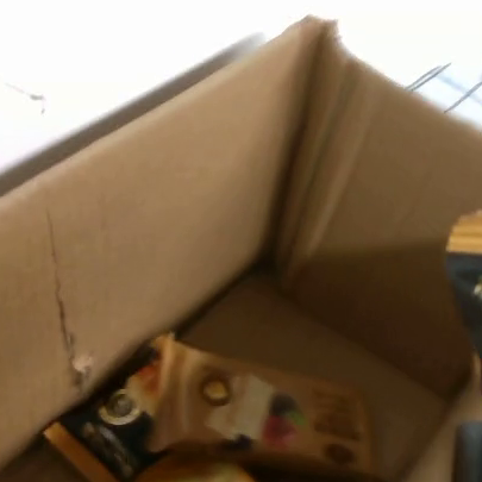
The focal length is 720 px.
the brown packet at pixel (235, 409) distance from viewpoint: 16.6 in
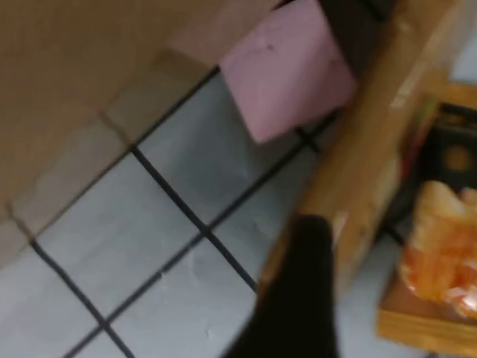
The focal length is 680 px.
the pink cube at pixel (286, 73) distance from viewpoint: 8.1 in
